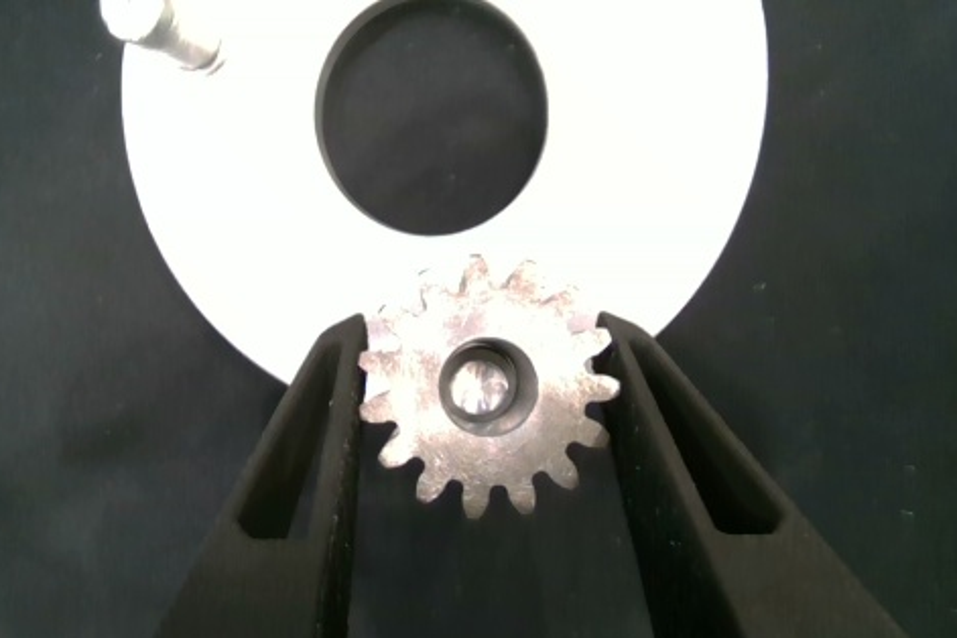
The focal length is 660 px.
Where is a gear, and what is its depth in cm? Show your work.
Position in the image: (482, 385)
Opposite edges: (386, 466), (584, 320)
Span in pixels = sqrt((584 - 386)**2 + (466 - 320)**2) = 246 px
Actual span ~ 4.0 cm
Depth = focal length * actual span / span in pixels = 660 * 4.0 / 246 = 10.7 cm
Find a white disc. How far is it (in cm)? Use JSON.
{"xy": [622, 214], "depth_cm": 14.1}
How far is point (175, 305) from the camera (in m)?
0.165
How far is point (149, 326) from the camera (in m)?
0.167
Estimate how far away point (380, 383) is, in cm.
10.9
